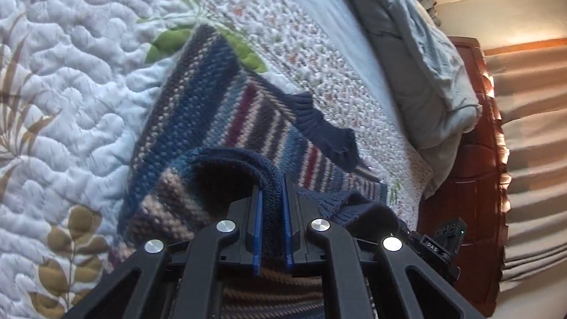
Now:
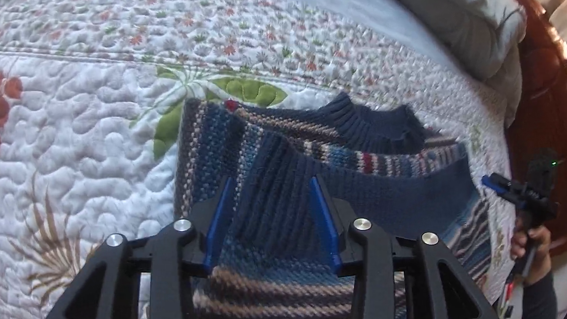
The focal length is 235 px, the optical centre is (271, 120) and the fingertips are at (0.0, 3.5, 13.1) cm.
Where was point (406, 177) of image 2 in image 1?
[338, 184]
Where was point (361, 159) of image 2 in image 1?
[310, 148]
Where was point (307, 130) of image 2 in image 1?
[275, 104]
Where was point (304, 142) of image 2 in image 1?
[274, 110]
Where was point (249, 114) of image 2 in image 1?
[240, 66]
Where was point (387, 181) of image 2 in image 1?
[323, 180]
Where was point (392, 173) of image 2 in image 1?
[328, 174]
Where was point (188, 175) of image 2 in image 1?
[177, 91]
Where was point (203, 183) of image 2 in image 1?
[188, 103]
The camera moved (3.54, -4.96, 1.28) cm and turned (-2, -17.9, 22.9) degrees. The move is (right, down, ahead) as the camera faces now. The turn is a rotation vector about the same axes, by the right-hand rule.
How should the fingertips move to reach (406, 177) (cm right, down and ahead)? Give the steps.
Match in image 1: (338, 184)
Lens distortion: too large to triangulate
Depth ≈ 23.6 cm
Right of the camera ≈ 15.9 cm
Down from the camera ≈ 6.6 cm
Offset = (right, down, depth) − fingertips = (15.9, 6.6, 23.6) − (0.0, 3.5, 13.1) = (15.9, 3.1, 10.5) cm
If I closed now, would that point be between the fingertips? no
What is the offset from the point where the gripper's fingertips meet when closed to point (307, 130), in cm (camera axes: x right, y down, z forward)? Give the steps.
Match in image 1: (275, 104)
Lens distortion: small
With the camera's turn undone = (275, 104) rotated by (2, 17.9, -22.9) degrees = (341, 79)
Parallax in y = 79 − 130 = -51 px
Pixels from centre = 79 − 120 = -41 px
Depth = (focal length × move down − pixels from centre × move ahead) / parallax = (235 × (-4.96) − (-41) × 1.28) / (-51) = (-1165.6 − (-52.48)) / (-51) = -1113.12 / (-51) = 21.8 cm
Right of the camera = (x − centre x) × depth / focal length = (307 − 271) × 21.8 / 235 = 3.3 cm
Down from the camera = (y − centre y) × depth / focal length = (130 − 120) × 21.8 / 235 = 0.9 cm
Offset = (right, down, depth) − fingertips = (3.3, 0.9, 21.8) − (0.0, 3.5, 13.1) = (3.3, -2.6, 8.7) cm
If I closed now, would that point be between the fingertips? no
